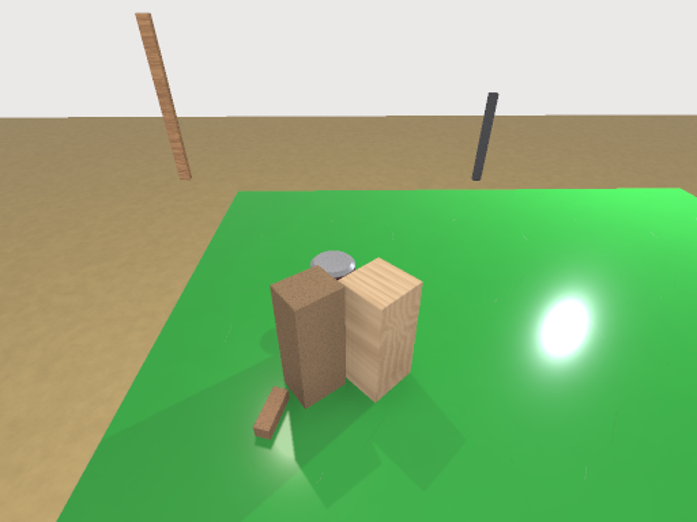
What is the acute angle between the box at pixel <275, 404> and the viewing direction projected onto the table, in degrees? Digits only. 15
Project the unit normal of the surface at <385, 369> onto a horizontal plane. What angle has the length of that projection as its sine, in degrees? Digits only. 90
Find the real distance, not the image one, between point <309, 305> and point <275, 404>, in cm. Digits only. 14.1
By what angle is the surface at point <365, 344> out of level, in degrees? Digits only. 90
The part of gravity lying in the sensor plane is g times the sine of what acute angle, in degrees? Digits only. 55
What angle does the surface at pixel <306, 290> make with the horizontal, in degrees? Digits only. 0
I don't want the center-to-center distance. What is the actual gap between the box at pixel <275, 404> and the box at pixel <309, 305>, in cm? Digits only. 0.7
